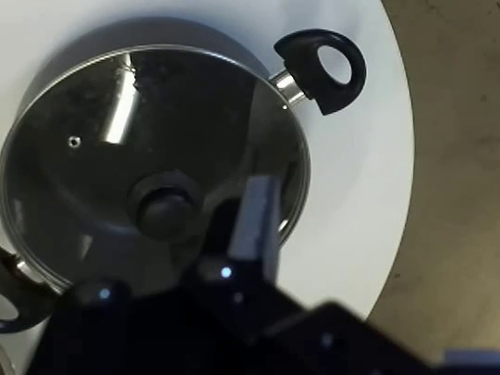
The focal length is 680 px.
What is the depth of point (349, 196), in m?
0.740
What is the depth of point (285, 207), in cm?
60.1
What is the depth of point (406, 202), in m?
0.765
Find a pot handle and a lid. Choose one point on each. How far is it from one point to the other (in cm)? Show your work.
Pot handle: pixel (298, 46), depth ≈ 53.4 cm
Lid: pixel (142, 141), depth ≈ 52.4 cm
Offset in the image plane ≈ 14.1 cm
Depth offset = 53.4 - 52.4 = 1.0 cm
Straight-line distance = √(offset in the image plane² + depth offset²) = √(14.1² + 1.0²) = 14.1 cm
